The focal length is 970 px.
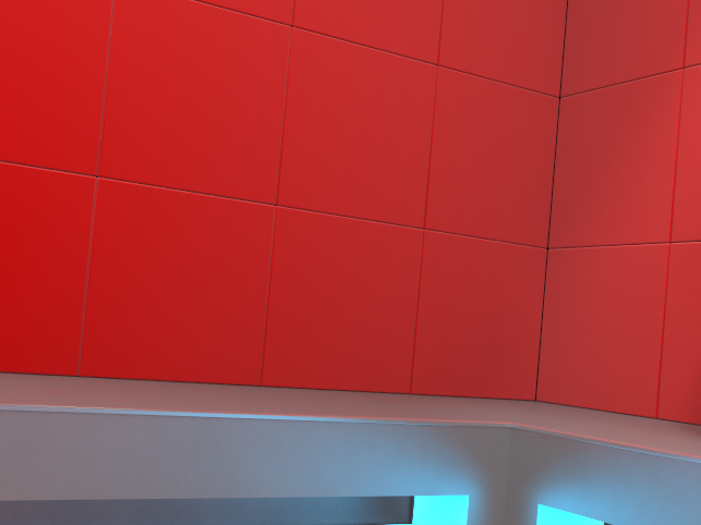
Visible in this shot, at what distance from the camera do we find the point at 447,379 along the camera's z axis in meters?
2.96

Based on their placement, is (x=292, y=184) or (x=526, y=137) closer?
(x=292, y=184)

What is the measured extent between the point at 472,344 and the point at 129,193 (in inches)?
46.3

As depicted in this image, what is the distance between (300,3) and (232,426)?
143 centimetres

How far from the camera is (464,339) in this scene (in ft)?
9.83

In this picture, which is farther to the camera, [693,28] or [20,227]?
[693,28]

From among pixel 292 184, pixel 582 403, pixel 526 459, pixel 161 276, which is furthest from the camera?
pixel 582 403

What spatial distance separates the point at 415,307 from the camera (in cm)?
290

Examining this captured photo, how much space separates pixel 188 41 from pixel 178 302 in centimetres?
68

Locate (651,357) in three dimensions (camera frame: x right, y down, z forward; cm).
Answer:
(86, 27, 276)

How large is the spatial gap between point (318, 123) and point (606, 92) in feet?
3.09

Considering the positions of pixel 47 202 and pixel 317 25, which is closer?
pixel 47 202

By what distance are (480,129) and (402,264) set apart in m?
0.52

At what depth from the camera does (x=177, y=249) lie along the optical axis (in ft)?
8.26

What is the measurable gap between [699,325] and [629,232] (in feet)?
1.25

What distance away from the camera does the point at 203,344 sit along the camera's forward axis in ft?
8.36

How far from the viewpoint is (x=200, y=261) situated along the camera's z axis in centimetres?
255

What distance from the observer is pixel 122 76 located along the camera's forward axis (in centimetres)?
245

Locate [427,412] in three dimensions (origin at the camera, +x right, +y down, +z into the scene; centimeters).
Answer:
(18, 34, 220)

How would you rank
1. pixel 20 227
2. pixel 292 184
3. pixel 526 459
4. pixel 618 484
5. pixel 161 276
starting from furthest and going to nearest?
pixel 292 184, pixel 161 276, pixel 20 227, pixel 526 459, pixel 618 484

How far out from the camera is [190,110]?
254 centimetres

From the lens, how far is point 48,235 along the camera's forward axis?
235 centimetres

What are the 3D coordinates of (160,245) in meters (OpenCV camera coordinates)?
(-0.49, -0.04, 2.49)
